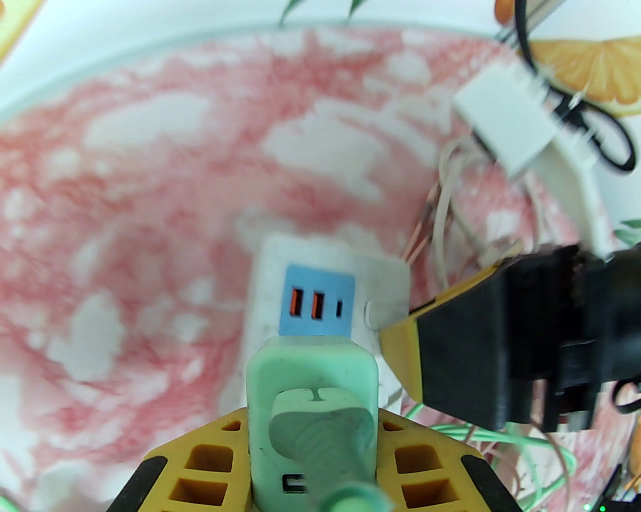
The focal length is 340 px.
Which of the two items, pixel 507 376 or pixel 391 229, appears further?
pixel 391 229

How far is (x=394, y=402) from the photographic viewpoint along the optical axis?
163mm

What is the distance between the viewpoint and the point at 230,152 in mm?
190

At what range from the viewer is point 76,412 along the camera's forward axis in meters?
0.127

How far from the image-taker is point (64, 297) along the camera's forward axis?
0.462ft

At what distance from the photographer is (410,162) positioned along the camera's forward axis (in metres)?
0.230

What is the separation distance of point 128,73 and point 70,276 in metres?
0.145

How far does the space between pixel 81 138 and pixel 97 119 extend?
0.016 meters

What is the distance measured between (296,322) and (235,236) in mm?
62

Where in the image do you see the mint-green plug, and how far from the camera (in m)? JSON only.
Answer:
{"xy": [310, 369], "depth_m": 0.062}

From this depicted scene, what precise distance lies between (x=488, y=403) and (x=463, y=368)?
0.056 ft

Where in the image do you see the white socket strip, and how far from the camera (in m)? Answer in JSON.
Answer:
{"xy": [321, 299], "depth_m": 0.151}

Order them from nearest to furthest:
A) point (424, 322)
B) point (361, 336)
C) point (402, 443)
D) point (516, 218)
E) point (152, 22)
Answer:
point (402, 443)
point (424, 322)
point (361, 336)
point (152, 22)
point (516, 218)

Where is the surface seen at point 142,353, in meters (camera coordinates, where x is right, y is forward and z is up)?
(-0.084, 0.148, -0.048)

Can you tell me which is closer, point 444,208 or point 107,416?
point 107,416

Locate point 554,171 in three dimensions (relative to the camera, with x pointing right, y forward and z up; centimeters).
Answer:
(9.6, 10.3, 3.4)

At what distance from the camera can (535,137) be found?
9.7 centimetres

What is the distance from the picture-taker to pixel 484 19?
1.163 feet

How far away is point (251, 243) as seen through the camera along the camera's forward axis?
0.180 meters

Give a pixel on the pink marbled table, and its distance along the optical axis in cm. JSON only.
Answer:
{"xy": [149, 200], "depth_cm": 16.9}
